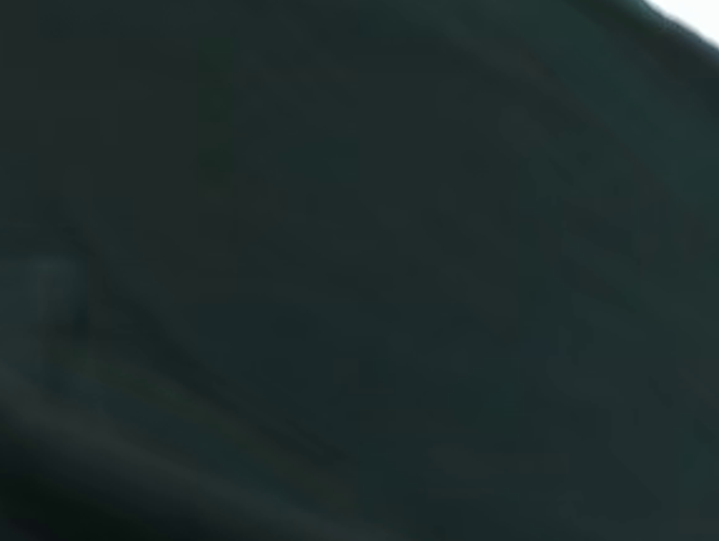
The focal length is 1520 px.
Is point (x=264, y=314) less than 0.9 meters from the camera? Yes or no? yes
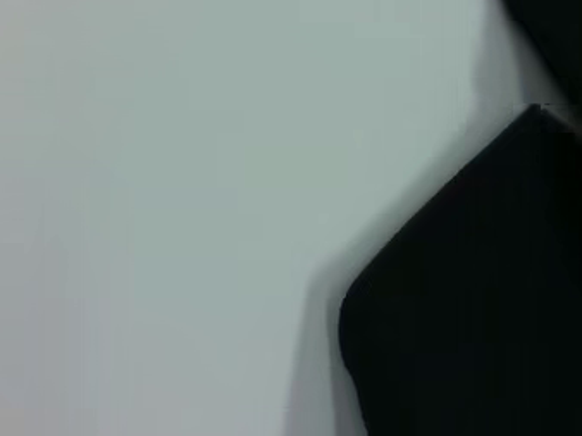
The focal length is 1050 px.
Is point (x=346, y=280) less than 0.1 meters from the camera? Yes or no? no
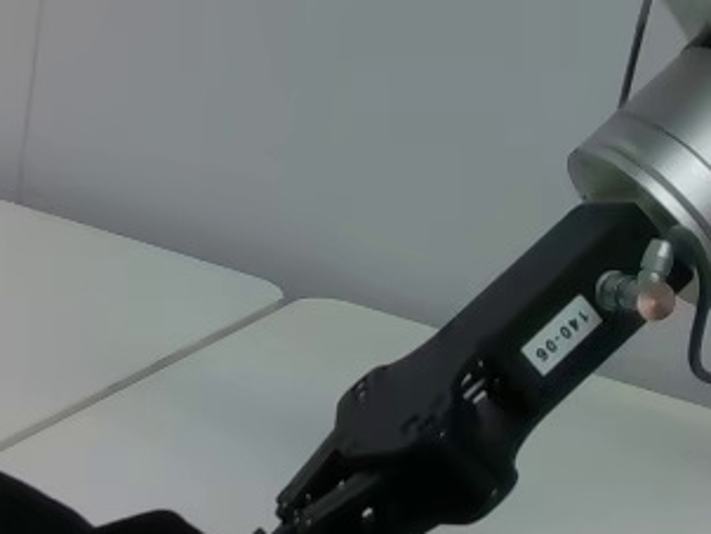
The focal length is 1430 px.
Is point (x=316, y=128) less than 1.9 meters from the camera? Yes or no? yes
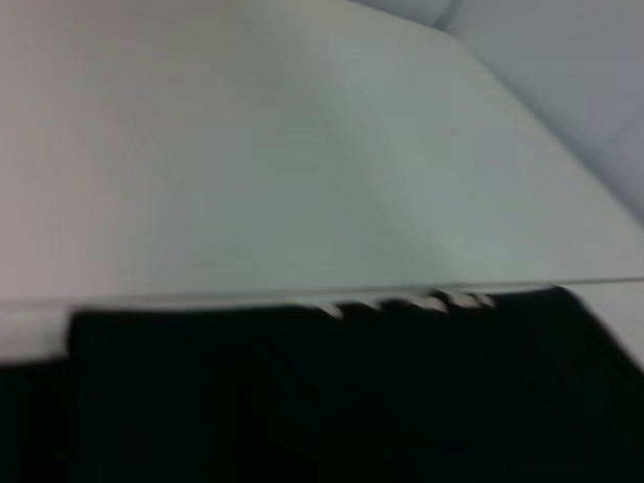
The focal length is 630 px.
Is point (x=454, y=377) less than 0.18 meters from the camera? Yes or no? no
